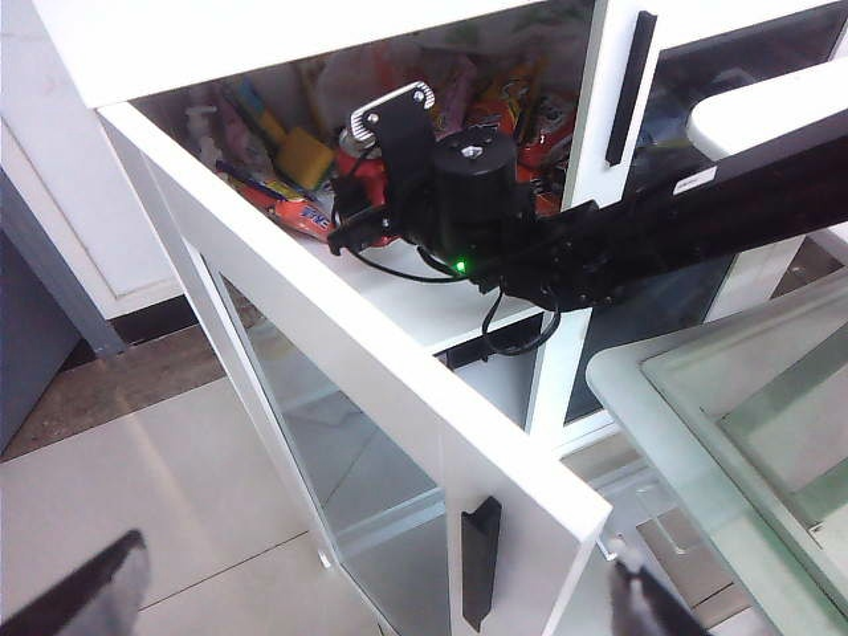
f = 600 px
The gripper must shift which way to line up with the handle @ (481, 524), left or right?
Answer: right
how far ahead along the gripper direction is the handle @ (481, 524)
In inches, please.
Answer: ~3.8 inches
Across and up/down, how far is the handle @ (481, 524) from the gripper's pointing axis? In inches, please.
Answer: right: 1.0 inches, then down: 3.8 inches
